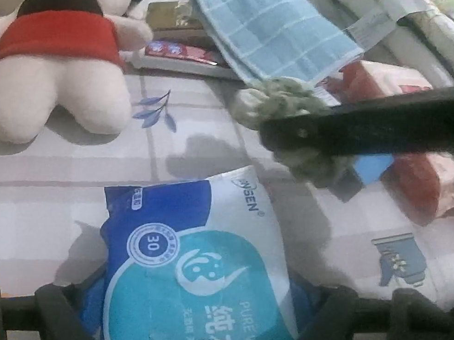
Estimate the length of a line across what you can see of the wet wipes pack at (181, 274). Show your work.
Physical size ≈ 6.7 cm
Edge pixels: (103, 283), (286, 262)
Apparent size = √((286 − 103)² + (283 − 262)²) = 184 px
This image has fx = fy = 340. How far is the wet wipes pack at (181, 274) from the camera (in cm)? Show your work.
Depth = focal length × physical size ÷ apparent size = 340 × 6.7 ÷ 184 = 12.4 cm
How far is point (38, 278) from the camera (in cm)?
16.8
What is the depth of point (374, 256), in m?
0.227
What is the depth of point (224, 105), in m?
0.289
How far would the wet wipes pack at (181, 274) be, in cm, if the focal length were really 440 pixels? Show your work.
Depth = focal length × physical size ÷ apparent size = 440 × 6.7 ÷ 184 = 16.0 cm
